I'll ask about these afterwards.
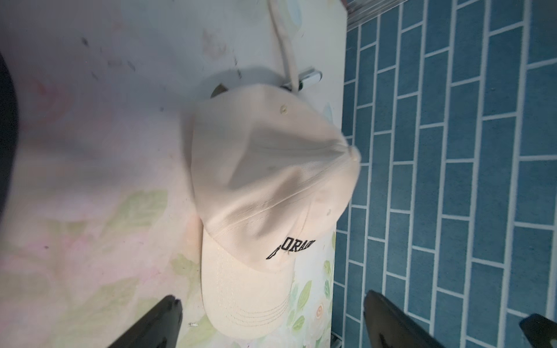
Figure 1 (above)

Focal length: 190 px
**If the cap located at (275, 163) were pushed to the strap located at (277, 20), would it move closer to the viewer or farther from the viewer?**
farther

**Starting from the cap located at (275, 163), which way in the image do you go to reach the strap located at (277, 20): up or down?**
up

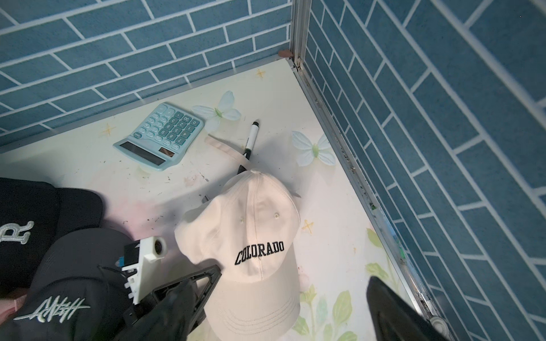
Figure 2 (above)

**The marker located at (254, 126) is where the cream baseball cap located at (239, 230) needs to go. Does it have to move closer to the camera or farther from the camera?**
farther

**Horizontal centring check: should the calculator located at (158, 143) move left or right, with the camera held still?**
right

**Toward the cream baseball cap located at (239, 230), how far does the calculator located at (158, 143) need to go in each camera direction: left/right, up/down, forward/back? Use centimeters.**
20.0 right, 14.1 down, 12.5 back

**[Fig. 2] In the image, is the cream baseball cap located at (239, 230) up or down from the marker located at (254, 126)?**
down

